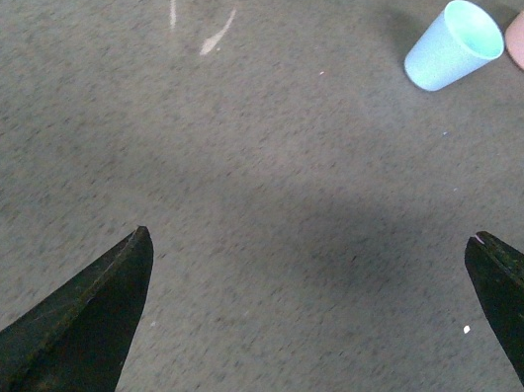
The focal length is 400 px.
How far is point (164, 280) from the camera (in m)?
0.28
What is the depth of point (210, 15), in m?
0.38
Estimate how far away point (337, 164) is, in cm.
37.0
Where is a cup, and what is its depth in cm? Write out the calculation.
Location: (452, 45)
Endpoints: (435, 20), (465, 74)
Apparent size = √((465 − 435)² + (74 − 20)²) = 62 px
Real size ≈ 6.3 cm
Depth = focal length × real size ÷ apparent size = 400 × 6.3 ÷ 62 = 40.6 cm
